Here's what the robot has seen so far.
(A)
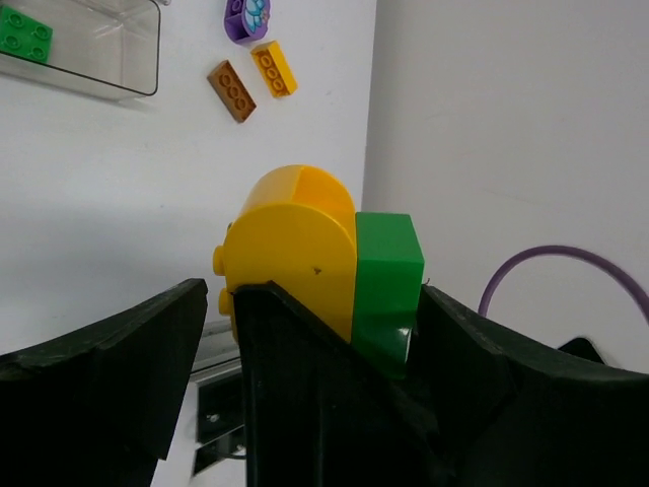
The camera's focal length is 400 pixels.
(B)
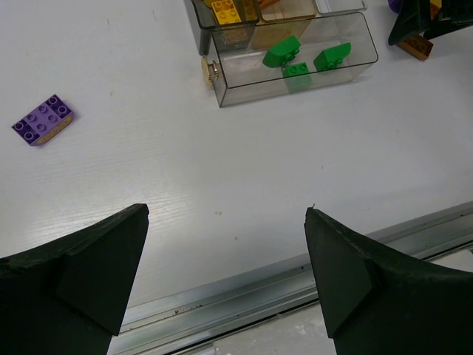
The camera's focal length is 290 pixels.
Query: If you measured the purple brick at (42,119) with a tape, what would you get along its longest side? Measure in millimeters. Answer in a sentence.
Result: It's 61 millimeters long.
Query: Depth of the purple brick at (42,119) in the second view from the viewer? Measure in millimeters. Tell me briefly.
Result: Somewhere near 343 millimeters.
